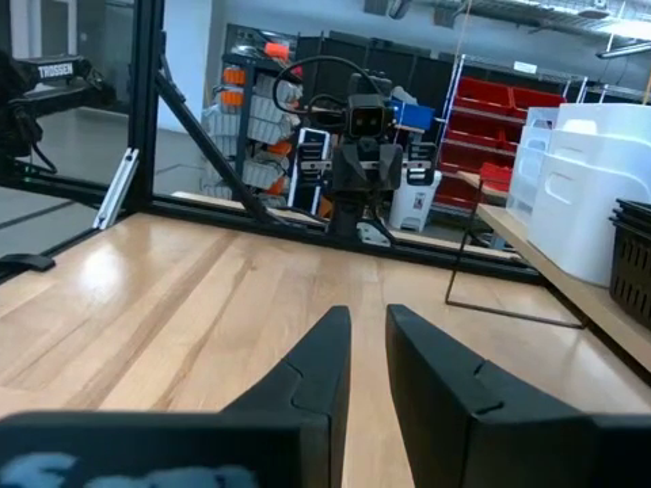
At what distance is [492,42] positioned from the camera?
174.85 inches

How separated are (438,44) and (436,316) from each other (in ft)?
15.10

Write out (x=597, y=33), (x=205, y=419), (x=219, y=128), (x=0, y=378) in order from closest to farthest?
1. (x=205, y=419)
2. (x=0, y=378)
3. (x=219, y=128)
4. (x=597, y=33)

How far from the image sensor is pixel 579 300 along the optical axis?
309 mm

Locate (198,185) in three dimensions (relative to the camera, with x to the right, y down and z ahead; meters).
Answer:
(-0.860, -0.399, 2.986)

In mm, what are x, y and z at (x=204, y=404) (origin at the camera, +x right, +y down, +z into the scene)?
(-95, 125, 341)

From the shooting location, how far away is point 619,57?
14.340ft

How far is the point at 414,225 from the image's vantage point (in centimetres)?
382.7

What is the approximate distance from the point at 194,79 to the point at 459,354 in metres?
5.01

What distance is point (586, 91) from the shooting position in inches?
167.93

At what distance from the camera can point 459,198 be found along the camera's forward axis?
3970 millimetres

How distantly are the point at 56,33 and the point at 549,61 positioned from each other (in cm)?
512.6

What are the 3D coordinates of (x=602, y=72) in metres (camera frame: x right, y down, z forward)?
(2.773, -1.716, 4.400)

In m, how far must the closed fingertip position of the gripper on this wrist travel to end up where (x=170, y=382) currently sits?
0.30

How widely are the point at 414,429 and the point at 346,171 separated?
19.89 inches

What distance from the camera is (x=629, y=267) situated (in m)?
0.26

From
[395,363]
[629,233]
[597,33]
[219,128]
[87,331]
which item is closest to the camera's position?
[395,363]

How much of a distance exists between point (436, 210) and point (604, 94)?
2.06m

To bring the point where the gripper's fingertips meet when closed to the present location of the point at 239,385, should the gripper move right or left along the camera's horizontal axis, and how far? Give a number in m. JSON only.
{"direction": "left", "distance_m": 0.083}

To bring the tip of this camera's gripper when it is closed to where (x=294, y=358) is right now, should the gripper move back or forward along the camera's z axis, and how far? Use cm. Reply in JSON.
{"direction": "back", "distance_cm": 3.4}

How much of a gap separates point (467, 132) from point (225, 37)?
2.69 m

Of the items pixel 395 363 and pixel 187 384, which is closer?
pixel 395 363

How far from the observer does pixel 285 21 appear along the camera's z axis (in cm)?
455.5

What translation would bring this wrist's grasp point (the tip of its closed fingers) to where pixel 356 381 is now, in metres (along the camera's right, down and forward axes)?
(0.018, 0.108, 0.298)

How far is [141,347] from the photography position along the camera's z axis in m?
0.39

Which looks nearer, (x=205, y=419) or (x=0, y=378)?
(x=205, y=419)

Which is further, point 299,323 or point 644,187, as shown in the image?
point 299,323
